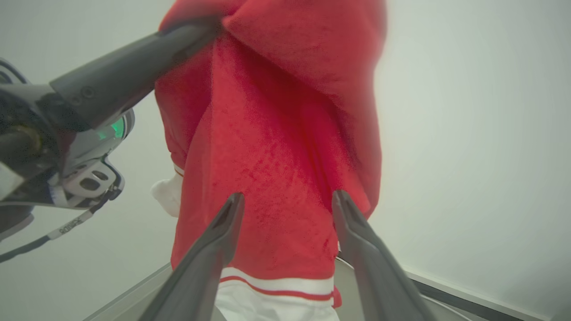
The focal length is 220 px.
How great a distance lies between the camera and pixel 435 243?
558 mm

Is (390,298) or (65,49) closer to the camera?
(390,298)

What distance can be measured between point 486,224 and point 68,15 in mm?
1070

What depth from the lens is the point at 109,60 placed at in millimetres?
97

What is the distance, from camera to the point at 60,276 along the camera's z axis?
1.792 feet

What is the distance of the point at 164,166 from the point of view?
69.6 cm

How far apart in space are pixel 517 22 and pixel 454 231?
1.400 feet

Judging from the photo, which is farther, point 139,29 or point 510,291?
point 139,29

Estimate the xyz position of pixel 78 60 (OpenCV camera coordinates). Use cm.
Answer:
(-50.1, -28.7, 51.6)

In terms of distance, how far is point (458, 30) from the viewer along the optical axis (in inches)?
14.97

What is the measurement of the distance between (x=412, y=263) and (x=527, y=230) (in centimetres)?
27.4

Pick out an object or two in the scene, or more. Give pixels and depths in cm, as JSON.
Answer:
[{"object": "red garment", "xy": [276, 147], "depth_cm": 12.9}]

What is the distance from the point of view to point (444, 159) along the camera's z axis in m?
0.476

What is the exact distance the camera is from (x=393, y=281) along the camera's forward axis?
0.213ft

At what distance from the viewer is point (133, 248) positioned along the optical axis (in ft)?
2.236

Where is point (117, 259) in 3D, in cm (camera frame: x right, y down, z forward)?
(-50.2, 24.5, 65.2)

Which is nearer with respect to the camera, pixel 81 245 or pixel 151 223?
pixel 81 245

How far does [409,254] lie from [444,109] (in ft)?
1.309
